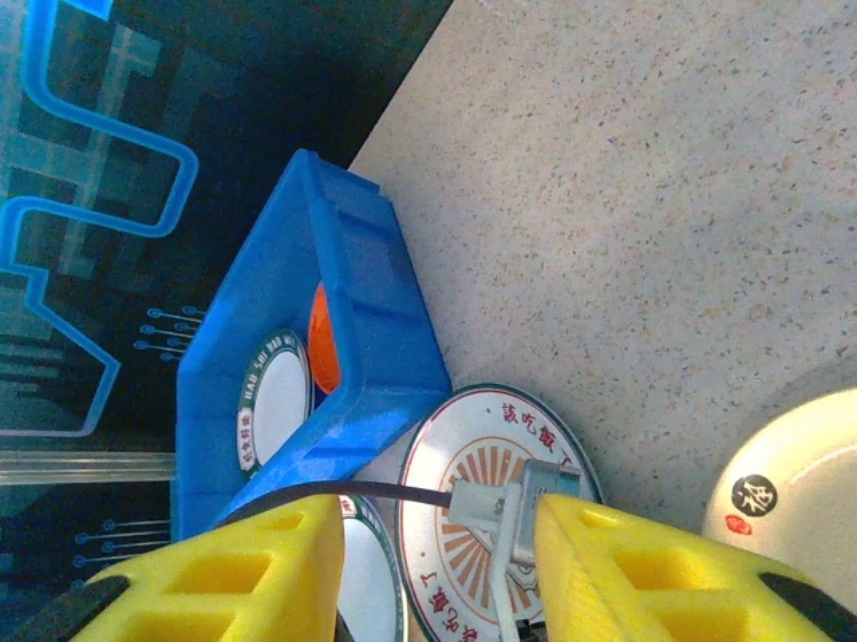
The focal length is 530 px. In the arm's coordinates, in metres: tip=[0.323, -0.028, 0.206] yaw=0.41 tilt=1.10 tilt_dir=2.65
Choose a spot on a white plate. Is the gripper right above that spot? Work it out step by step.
White plate: at (784, 500)
Where the gripper would land: (806, 502)
Offset right in the image ≈ -0.007 m
Offset up in the image ≈ 0.001 m
Image right, in the arm's axes = (cos(yaw), sin(yaw)) = (cos(0.41), sin(0.41)) = (0.917, 0.399)
Image up, in the arm's axes = (-sin(yaw), cos(yaw)) = (-0.399, 0.917)
Move = offset right · image right + offset up · image up = -0.007 · (0.917, 0.399) + 0.001 · (-0.399, 0.917) = (-0.007, -0.002) m
Target = tip + move = (0.323, -0.028) + (-0.007, -0.002) = (0.316, -0.030) m
Length of the move = √((-0.007)² + (-0.002)²) = 0.007 m
Lined up (within 0.02 m)? 0.007 < 0.02, so yes
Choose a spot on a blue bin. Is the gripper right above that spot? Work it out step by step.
Blue bin: at (326, 228)
Where the gripper would land: (806, 502)
Offset right in the image ≈ -0.236 m
Offset up in the image ≈ 0.190 m
Image right, in the arm's axes = (cos(yaw), sin(yaw)) = (cos(0.41), sin(0.41)) = (0.917, 0.399)
Image up, in the arm's axes = (-sin(yaw), cos(yaw)) = (-0.399, 0.917)
Move = offset right · image right + offset up · image up = -0.236 · (0.917, 0.399) + 0.190 · (-0.399, 0.917) = (-0.292, 0.080) m
Target = tip + move = (0.323, -0.028) + (-0.292, 0.080) = (0.031, 0.052) m
Length of the move = √((-0.292)² + 0.080²) = 0.303 m
Lined up (within 0.02 m)? 0.303 ≥ 0.02, so no
